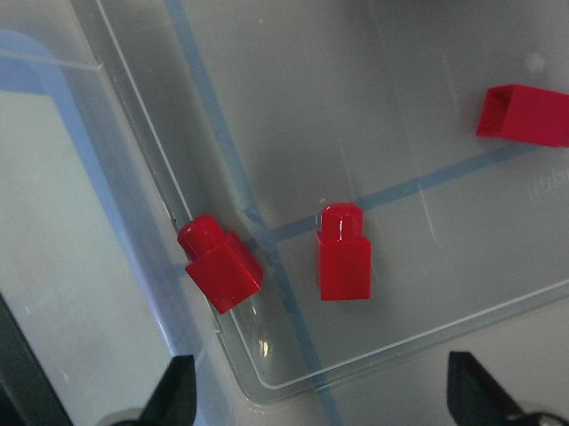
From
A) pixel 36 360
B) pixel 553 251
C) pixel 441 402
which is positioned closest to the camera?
pixel 36 360

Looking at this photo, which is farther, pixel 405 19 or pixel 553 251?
pixel 553 251

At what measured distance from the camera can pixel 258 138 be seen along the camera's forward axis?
294 millimetres

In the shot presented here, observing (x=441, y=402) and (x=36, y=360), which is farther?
(x=441, y=402)

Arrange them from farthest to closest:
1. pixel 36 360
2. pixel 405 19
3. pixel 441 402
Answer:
pixel 441 402
pixel 405 19
pixel 36 360

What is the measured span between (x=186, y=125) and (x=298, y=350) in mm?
193

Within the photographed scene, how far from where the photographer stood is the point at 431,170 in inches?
11.92

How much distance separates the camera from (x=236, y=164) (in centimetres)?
29.7

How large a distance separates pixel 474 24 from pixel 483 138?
0.255 feet

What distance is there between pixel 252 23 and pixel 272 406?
0.294 metres

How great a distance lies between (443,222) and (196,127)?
19.3 cm

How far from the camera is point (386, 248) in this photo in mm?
315

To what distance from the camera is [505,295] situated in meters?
0.327

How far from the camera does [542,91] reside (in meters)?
0.264

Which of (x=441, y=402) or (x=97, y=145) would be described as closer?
(x=97, y=145)

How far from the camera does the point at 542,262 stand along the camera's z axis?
0.321m

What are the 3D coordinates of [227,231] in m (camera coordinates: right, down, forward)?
(-0.048, 0.014, 0.309)

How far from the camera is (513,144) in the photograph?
0.983 ft

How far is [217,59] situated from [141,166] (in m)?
0.091

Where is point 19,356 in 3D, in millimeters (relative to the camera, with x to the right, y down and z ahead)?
(-89, 47, 135)

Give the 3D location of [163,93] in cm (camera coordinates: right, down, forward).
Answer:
(-8.8, -8.1, 28.4)

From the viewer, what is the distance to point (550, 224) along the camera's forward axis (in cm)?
31.4

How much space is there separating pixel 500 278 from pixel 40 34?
37.2 cm
